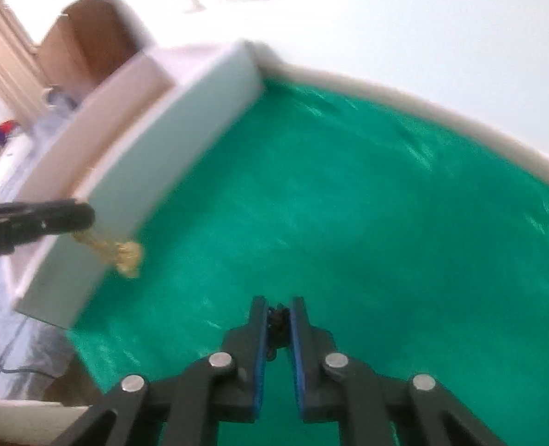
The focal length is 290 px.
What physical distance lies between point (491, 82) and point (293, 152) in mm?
253

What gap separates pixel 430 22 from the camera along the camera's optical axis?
0.195 m

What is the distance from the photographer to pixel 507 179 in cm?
22.8

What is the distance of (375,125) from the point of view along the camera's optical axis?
1.050 ft

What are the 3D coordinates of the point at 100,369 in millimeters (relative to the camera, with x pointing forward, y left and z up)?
(267, 214, -179)

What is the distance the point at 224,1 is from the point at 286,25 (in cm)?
11.4

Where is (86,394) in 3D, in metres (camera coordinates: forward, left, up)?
(0.842, 0.800, -0.720)

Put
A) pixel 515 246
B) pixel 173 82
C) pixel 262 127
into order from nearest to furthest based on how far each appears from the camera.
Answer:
pixel 515 246
pixel 262 127
pixel 173 82

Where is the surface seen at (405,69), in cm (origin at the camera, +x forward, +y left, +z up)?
(26.3, -14.7, 17.5)

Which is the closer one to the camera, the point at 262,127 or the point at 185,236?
the point at 185,236

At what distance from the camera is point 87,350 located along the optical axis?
11.22 inches

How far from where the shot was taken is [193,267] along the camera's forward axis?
0.997ft

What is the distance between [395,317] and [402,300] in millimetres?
17

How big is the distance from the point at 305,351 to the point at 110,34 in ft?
2.600

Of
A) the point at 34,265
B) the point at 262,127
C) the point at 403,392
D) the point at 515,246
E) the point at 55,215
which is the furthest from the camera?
the point at 262,127

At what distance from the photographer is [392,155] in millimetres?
307

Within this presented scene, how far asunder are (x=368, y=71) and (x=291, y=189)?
178mm

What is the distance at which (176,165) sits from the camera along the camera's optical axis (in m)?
0.372

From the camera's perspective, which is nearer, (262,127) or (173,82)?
(262,127)

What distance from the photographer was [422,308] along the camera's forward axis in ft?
0.722

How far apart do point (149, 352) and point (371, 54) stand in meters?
0.421

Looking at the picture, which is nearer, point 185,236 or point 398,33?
point 398,33

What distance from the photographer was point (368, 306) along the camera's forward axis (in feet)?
0.773
